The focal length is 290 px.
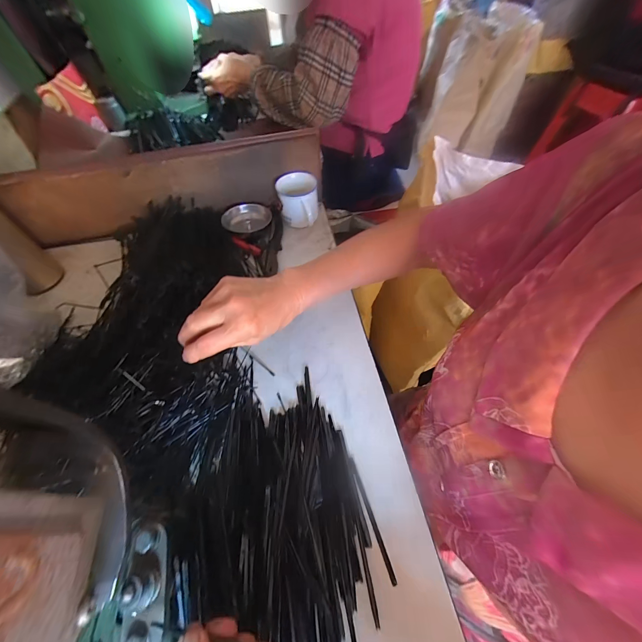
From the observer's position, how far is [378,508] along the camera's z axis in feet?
0.881

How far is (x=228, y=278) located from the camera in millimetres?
280

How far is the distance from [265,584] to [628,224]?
0.344 m

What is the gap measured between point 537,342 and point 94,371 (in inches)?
16.18

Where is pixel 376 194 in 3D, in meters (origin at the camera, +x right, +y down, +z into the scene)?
(0.171, -0.387, 0.892)

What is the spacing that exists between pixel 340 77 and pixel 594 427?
2.334 feet

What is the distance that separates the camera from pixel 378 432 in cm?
30.1

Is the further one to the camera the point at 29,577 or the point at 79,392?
the point at 79,392

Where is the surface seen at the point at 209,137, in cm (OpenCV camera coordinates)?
(-26.0, -43.1, 68.2)

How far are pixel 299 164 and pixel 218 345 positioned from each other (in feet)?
1.159

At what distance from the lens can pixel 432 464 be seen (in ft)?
0.995

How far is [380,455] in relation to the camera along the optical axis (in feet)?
0.949

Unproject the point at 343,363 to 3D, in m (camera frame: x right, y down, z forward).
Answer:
(0.027, 0.051, 0.351)

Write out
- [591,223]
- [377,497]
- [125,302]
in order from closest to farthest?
[591,223] → [377,497] → [125,302]

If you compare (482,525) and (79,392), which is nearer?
(482,525)

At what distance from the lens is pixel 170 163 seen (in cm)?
43.2

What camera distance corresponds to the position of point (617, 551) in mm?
137

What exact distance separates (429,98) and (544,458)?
2861mm

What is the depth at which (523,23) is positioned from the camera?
4.268ft

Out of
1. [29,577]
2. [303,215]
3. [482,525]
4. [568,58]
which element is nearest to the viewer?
[29,577]

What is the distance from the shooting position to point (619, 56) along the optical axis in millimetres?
1262

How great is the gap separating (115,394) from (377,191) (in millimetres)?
842

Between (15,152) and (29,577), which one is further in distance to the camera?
(15,152)
